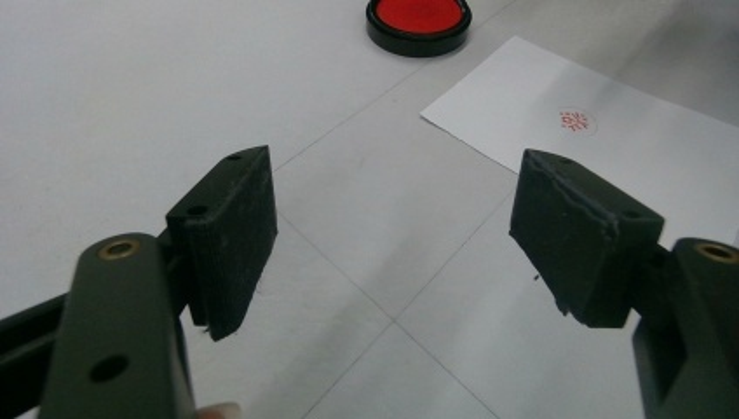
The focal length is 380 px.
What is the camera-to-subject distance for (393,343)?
0.14 m

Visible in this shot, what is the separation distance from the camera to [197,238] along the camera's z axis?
72mm

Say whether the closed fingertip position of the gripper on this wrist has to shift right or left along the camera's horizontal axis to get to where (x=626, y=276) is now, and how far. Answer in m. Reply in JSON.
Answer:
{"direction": "right", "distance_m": 0.045}

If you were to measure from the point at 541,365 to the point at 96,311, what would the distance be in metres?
0.14

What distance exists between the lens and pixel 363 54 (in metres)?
0.24

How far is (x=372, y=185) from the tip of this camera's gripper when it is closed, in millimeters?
77

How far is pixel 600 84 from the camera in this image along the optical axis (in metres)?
0.23

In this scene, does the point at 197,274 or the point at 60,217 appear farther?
the point at 60,217

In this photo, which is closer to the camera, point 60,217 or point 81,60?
point 60,217

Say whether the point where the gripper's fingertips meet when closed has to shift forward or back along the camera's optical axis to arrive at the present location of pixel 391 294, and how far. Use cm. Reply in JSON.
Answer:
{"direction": "forward", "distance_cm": 4.6}

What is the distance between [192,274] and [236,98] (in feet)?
0.55

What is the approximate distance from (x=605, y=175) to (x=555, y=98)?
0.06m

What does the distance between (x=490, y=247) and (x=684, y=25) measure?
0.782 feet

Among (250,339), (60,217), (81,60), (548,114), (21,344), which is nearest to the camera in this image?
(21,344)

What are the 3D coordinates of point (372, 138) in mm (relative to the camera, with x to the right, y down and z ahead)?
(1, -38, 201)

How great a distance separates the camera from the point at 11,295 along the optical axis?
151 mm

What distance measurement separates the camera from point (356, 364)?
0.455 feet

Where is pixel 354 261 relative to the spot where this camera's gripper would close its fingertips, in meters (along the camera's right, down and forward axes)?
(-0.011, 0.026, 0.054)

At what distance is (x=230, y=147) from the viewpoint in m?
0.20

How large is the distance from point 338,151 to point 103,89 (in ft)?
0.49

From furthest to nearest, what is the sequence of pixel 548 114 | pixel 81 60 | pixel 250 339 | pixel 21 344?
pixel 81 60
pixel 548 114
pixel 250 339
pixel 21 344

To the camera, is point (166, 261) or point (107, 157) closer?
point (166, 261)

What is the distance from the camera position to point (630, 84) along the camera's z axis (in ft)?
0.74

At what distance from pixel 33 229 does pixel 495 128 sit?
0.750 ft

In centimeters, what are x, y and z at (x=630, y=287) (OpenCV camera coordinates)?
(5.1, 1.5, 7.4)

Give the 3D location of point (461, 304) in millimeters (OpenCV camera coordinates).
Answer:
(37, 38, 151)

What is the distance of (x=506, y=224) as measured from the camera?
0.565 feet
